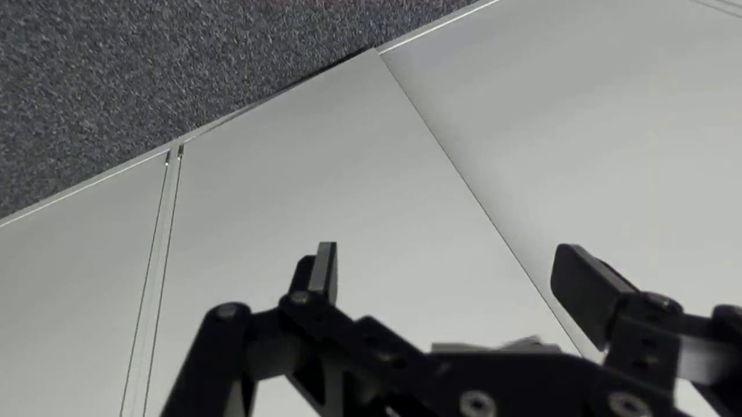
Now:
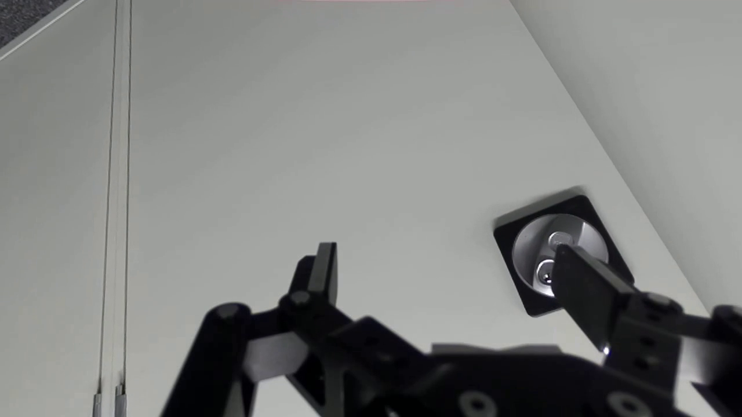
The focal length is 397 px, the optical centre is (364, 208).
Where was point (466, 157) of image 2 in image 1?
[453, 310]
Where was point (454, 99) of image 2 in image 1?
[442, 265]
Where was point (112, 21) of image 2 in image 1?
[161, 182]
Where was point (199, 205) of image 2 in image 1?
hidden
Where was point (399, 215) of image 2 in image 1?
hidden
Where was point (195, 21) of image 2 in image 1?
[234, 189]
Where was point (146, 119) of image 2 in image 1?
[182, 264]
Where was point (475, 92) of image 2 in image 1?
[457, 261]
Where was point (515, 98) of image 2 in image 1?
[486, 267]
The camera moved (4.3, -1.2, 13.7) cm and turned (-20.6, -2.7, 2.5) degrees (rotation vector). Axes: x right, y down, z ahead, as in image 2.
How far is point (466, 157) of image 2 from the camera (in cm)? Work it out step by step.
Match in image 1: (453, 310)
Lens distortion: small
With the camera's turn undone = (453, 310) rotated by (20.6, 2.7, -2.5) degrees = (472, 161)
Shift in x = 472 − 466 = 6 px, too small to triangulate
Depth ≈ 42.1 cm
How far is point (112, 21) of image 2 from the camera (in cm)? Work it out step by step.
Match in image 1: (161, 182)
Lens distortion: small
With the camera's turn undone = (161, 182) rotated by (20.6, 2.7, -2.5) degrees = (163, 41)
Shift in x = 163 − 112 = 51 px
Pixels from centre = 163 − 364 = -201 px
Depth = (focal length × move right − pixels from centre × move ahead) / shift = (397 × 4.3 − (-201) × 13.7) / 51 = (1707.1 − (-2753.7)) / 51 = 4460.8 / 51 = 87.5 cm
